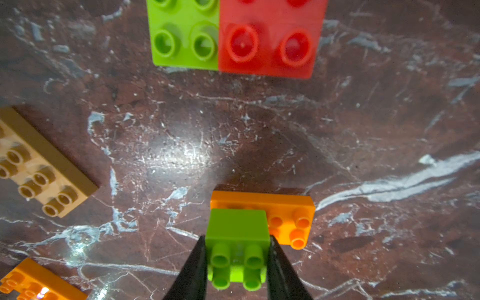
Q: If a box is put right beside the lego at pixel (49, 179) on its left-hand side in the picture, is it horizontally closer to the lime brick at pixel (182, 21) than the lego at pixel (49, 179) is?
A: no
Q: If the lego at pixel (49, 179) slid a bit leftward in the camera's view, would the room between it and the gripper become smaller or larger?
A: larger
